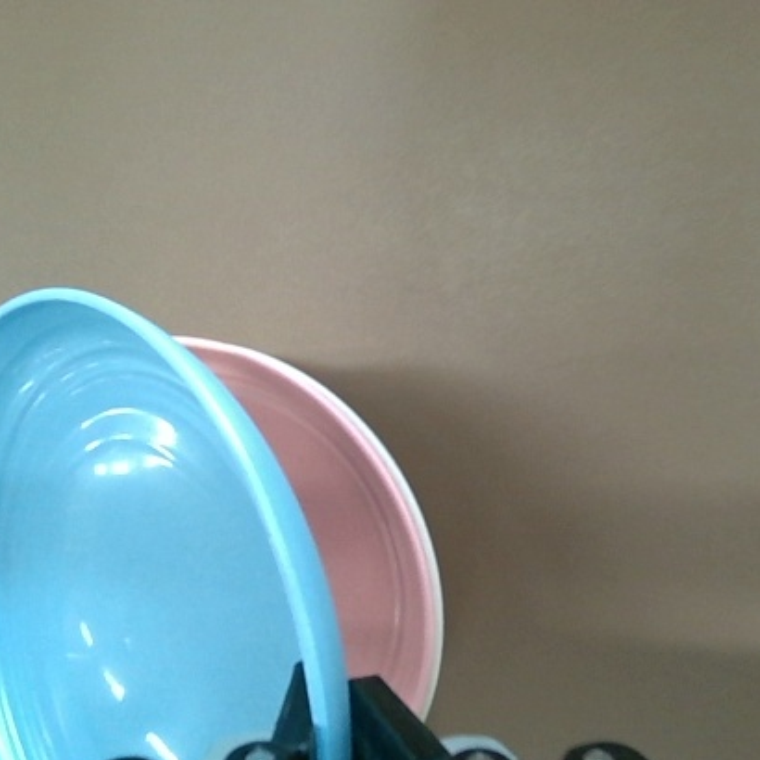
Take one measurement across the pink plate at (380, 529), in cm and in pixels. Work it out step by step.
Actual size ≈ 13.5 cm
Opposite edges: (263, 355), (435, 688)
Apparent size = √((435 − 263)² + (688 − 355)²) = 375 px
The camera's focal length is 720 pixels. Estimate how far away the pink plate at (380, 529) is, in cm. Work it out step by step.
Depth = focal length × actual size ÷ apparent size = 720 × 13.5 ÷ 375 = 25.9 cm
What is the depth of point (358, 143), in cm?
26.7
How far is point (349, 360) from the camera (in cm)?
27.8
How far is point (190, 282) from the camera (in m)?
0.300
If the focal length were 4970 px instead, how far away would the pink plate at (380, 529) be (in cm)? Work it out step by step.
Depth = focal length × actual size ÷ apparent size = 4970 × 13.5 ÷ 375 = 178.9 cm
